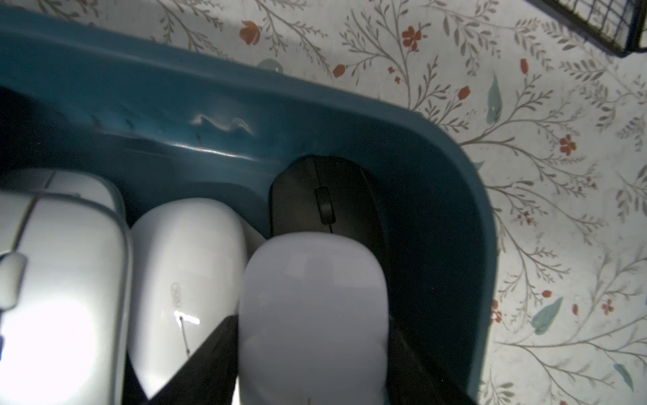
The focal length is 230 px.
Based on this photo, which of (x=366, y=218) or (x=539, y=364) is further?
(x=539, y=364)

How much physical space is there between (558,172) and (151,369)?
11.00 inches

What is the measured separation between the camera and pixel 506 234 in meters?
0.164

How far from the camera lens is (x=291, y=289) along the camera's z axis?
0.273 feet

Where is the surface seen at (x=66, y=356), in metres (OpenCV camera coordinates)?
(-0.079, 0.047, 0.072)

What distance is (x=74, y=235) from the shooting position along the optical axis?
0.074 meters

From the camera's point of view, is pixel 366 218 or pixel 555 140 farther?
pixel 555 140

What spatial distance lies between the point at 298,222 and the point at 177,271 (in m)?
0.056

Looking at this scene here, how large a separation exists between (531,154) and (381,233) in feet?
0.468

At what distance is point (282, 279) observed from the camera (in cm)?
8.3

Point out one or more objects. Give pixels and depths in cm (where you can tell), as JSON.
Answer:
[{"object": "matte black mouse", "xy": [325, 196], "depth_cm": 11.3}, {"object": "storage box", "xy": [244, 102]}, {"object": "silver mouse", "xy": [59, 281], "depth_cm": 7.1}, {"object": "pale mouse", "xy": [308, 276], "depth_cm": 8.4}, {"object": "flat floral mat", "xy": [543, 175], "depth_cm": 16.9}, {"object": "glossy white mouse", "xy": [188, 267], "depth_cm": 9.8}]

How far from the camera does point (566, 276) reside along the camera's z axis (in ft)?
0.575

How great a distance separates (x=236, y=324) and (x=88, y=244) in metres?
0.056

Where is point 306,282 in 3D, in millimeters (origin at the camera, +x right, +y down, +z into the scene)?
(-3, 29, 84)

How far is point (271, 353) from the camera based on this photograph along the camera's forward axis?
81mm

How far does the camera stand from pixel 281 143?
10.9 centimetres

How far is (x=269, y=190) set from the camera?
118 mm
